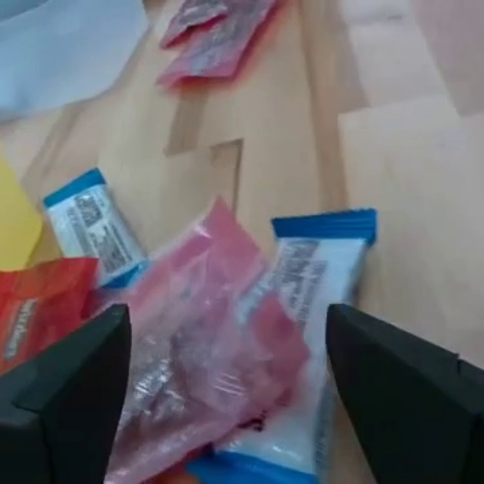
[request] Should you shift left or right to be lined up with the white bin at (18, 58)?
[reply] left
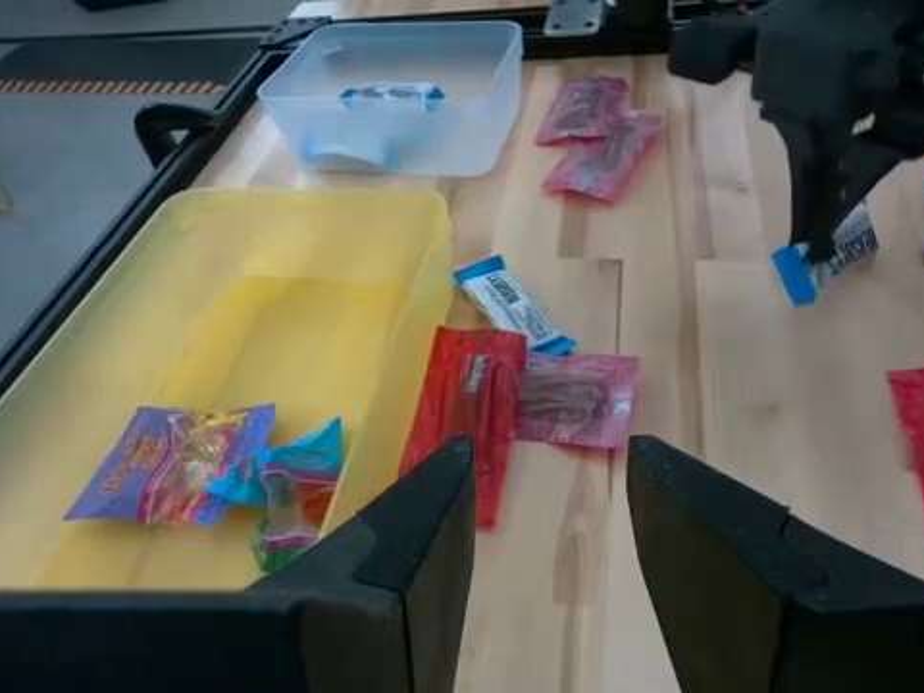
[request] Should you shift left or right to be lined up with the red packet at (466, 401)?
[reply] left
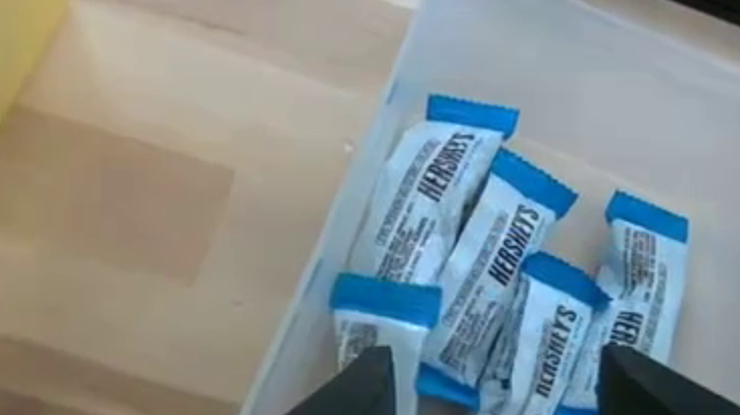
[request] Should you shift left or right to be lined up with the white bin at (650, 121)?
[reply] right
